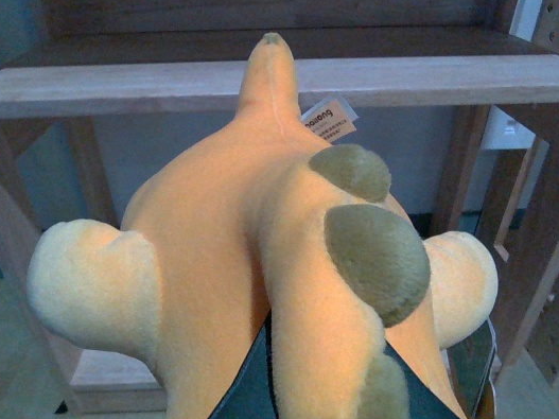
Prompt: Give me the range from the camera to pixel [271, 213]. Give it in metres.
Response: 0.091 m.

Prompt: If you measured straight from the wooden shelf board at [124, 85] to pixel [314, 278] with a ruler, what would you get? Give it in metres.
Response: 0.401 m.

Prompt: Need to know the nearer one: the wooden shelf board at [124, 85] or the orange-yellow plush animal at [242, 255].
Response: The orange-yellow plush animal.

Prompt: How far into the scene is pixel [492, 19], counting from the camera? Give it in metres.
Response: 0.639 m.

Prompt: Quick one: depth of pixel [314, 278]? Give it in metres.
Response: 0.071 m.

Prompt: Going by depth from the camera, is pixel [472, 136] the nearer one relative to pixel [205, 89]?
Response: No.

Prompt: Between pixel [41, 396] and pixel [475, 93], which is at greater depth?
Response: Pixel [41, 396].

